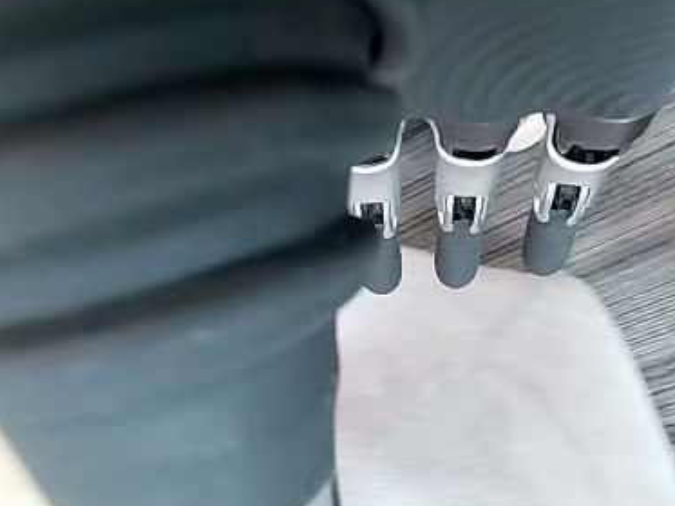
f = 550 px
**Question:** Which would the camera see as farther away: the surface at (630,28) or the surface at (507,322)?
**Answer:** The surface at (507,322)

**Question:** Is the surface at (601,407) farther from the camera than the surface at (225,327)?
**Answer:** Yes

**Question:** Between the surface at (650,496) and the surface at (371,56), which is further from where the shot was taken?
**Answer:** The surface at (650,496)

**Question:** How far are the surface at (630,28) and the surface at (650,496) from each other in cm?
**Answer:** 32.4 cm

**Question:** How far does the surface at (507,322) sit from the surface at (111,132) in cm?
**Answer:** 36.7 cm

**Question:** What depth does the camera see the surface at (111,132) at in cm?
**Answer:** 5.0 cm

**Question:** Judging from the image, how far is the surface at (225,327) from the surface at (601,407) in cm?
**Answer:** 34.3 cm

